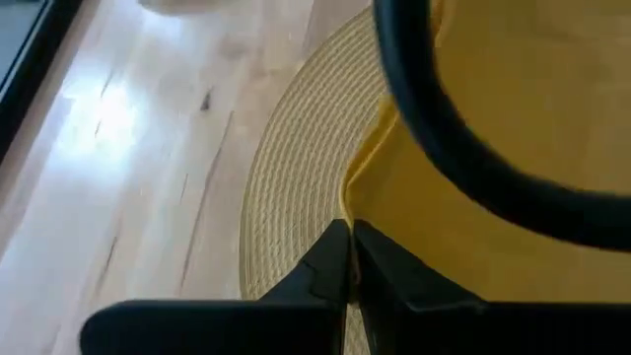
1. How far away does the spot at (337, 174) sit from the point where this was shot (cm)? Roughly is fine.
about 20 cm
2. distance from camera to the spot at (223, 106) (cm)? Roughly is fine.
about 24 cm
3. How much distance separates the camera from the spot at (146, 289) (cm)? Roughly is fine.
about 21 cm
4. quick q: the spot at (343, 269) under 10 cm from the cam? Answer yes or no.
yes
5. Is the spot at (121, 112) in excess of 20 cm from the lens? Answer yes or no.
yes
